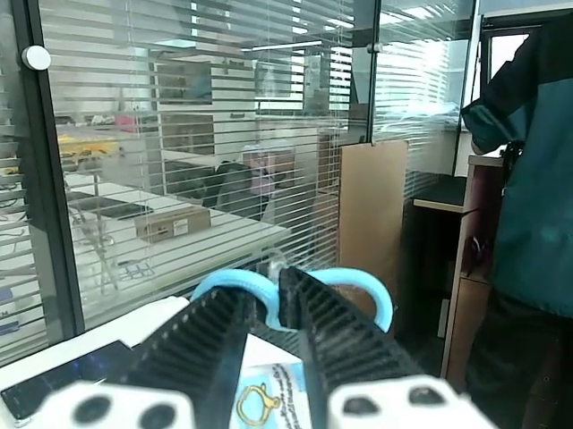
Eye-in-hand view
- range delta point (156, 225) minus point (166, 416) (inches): 31
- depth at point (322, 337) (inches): 4
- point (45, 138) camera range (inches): 26
